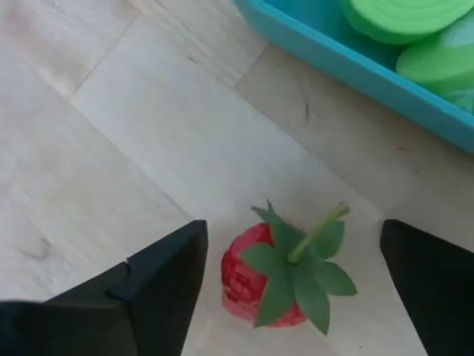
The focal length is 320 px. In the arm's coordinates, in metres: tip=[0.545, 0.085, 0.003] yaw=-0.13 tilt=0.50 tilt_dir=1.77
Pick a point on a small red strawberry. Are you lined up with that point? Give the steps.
Small red strawberry: pixel (280, 280)
Spot straight below the gripper: (298, 237)
Offset right in the picture ≈ -0.003 m
Offset up in the picture ≈ -0.009 m
Picture right, in the arm's axes = (cos(yaw), sin(yaw)) = (cos(-0.13), sin(-0.13)) = (0.992, -0.130)
Picture up, in the arm's axes = (-sin(yaw), cos(yaw)) = (0.130, 0.992)
Move = offset right × picture right + offset up × picture up = -0.003 × (0.992, -0.130) + (-0.009) × (0.130, 0.992) = (-0.004, -0.009) m
Target = tip + move = (0.545, 0.085) + (-0.004, -0.009) = (0.541, 0.076) m
Distance to move = √((-0.004)² + (-0.009)²) = 0.010 m
Lined up (within 0.02 m)? 0.010 < 0.02, so yes
